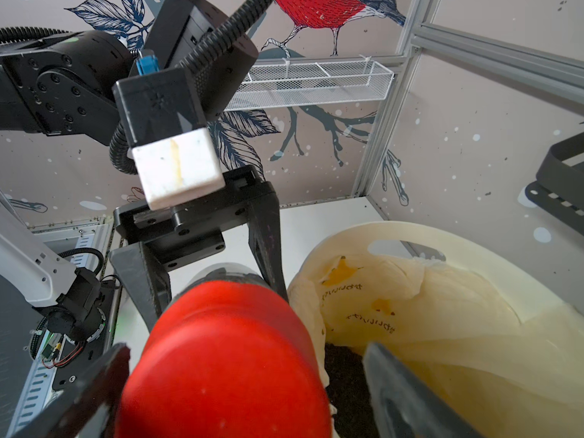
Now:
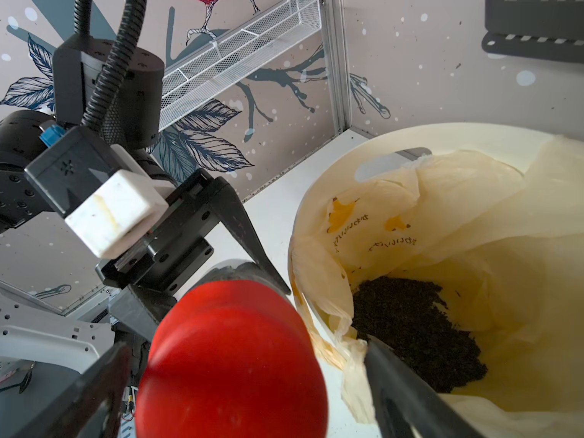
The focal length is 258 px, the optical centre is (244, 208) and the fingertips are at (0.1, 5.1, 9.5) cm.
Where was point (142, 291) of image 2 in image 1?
[148, 254]
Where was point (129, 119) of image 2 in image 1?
[209, 88]
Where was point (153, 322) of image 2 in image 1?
[148, 290]
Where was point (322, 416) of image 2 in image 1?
out of view
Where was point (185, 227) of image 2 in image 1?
[217, 213]
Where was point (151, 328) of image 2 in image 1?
[145, 295]
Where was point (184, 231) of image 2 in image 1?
[214, 217]
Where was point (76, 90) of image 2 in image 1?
[172, 38]
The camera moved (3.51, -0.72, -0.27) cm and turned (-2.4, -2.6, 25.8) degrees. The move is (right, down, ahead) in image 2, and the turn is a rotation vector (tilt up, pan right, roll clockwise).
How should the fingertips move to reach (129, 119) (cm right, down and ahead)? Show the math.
Same point in image 1: (209, 88)
Lens distortion: small, but non-square pixels can throw off triangulation
Depth ≈ 19.1 cm
Right of the camera ≈ -8.5 cm
Down from the camera ≈ -6.2 cm
Offset = (right, down, depth) - fingertips = (-8.5, -6.2, 19.1) - (0.1, 5.1, 9.5) = (-8.6, -11.3, 9.6) cm
If I closed now, would that point be between the fingertips? no
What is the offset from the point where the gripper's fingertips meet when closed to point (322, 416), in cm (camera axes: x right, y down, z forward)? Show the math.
Same point in image 1: out of view, so can't triangulate
Depth ≈ 8.0 cm
Right of the camera ≈ 2.4 cm
Down from the camera ≈ 6.0 cm
Offset = (right, down, depth) - fingertips = (2.4, 6.0, 8.0) - (0.1, 5.1, 9.5) = (2.3, 0.9, -1.5) cm
If I closed now, would that point be between the fingertips? maybe
